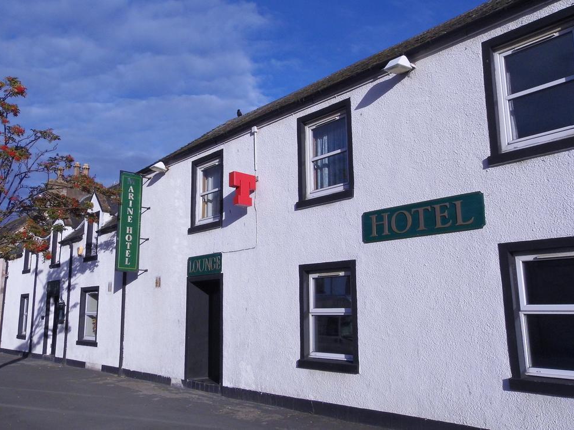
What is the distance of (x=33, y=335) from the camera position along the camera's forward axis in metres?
19.8

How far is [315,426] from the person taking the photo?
7791 millimetres

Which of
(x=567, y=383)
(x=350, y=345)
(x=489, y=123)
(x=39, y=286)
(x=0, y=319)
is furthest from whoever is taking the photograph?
(x=0, y=319)

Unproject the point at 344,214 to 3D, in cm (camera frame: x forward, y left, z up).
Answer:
(861, -92, 0)

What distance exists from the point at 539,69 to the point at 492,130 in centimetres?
92

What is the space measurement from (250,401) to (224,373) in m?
0.98

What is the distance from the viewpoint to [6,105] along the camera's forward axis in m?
11.8

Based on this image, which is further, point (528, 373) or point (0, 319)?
point (0, 319)

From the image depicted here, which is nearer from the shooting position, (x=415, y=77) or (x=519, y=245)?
(x=519, y=245)

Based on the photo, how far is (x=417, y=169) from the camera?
25.1 feet

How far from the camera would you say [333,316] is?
8730mm

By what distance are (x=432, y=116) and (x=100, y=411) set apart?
741cm

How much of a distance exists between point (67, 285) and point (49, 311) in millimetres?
1834

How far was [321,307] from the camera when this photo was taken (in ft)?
29.5

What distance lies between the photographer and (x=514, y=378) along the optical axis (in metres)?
6.18

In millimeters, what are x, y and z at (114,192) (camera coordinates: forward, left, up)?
(14479, 4656, 613)

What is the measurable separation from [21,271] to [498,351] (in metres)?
20.6

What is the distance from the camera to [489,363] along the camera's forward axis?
6.46 metres

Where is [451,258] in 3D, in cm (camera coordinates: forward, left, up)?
(705, -216, -58)

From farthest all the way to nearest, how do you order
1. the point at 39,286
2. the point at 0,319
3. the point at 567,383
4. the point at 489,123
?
1. the point at 0,319
2. the point at 39,286
3. the point at 489,123
4. the point at 567,383

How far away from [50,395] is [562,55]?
433 inches

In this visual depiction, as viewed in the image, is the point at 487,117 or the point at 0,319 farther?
the point at 0,319

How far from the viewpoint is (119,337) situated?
1419 cm
